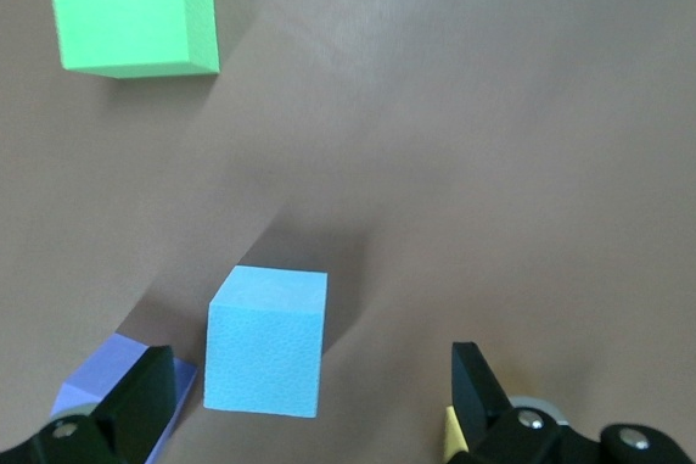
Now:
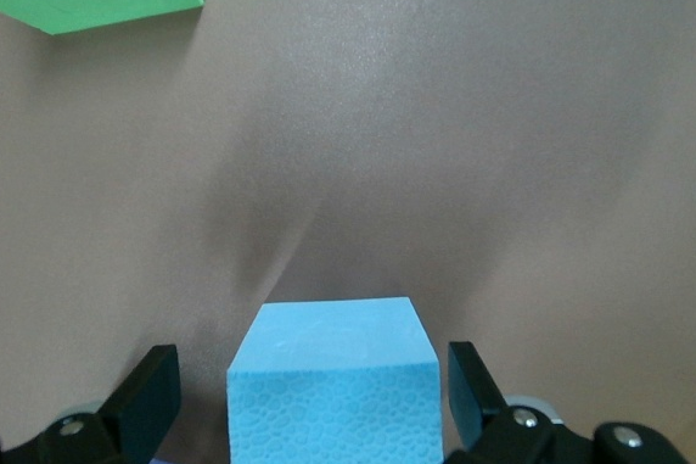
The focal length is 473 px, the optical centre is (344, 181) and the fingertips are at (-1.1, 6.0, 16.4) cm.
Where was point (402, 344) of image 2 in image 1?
[308, 302]
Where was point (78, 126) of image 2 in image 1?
[130, 138]
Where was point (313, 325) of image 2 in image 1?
[262, 284]
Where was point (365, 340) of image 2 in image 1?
[289, 297]
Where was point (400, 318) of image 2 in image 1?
[315, 286]
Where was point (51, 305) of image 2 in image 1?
[102, 248]
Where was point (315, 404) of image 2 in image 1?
[254, 326]
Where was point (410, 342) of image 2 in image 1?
[314, 302]
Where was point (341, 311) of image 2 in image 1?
[282, 276]
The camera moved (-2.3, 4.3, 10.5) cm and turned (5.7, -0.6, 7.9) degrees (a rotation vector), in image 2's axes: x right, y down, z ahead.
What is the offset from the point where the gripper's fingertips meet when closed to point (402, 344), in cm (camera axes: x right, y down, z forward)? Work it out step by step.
Match in image 1: (308, 302)
Lens distortion: small
Without the rotation = (308, 302) rotated by (-5.7, 0.6, -7.9) degrees = (333, 357)
Disparity in x = 333 − 402 = -69 px
Pixels from centre = 333 − 344 = -11 px
Depth = (focal length × move right − pixels from centre × move ahead) / disparity = (473 × (-2.3) − (-11) × 10.5) / (-69) = (-1087.9 − (-115.5)) / (-69) = -972.4 / (-69) = 14.1 cm
Right of the camera = (x − centre x) × depth / focal length = (402 − 344) × 14.1 / 473 = 1.7 cm
Down from the camera = (y − centre y) × depth / focal length = (344 − 181) × 14.1 / 473 = 4.9 cm
From the fingertips = (right, down, depth) − fingertips = (1.7, 4.9, 14.1) − (-1.1, 6.0, 16.4) = (2.8, -1.1, -2.3) cm
Would the fingertips close on that exact spot? maybe
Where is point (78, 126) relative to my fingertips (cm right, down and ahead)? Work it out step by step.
Match in image 1: (130, 138)
Lens distortion: small
Without the rotation = (130, 138) rotated by (-5.7, 0.6, -7.9) degrees = (136, 214)
Disparity in y = 214 − 126 = 88 px
Pixels from centre = 214 − 181 = 33 px
Depth = (focal length × move down − pixels from centre × move ahead) / disparity = (473 × 4.3 − 33 × 10.5) / 88 = (2033.9 − 346.5) / 88 = 1687.4 / 88 = 19.2 cm
Right of the camera ≈ -11.0 cm
Down from the camera ≈ -2.2 cm
From the fingertips = (right, down, depth) − fingertips = (-11.0, -2.2, 19.2) − (-1.1, 6.0, 16.4) = (-9.9, -8.2, 2.8) cm
Would the fingertips close on that exact spot? no
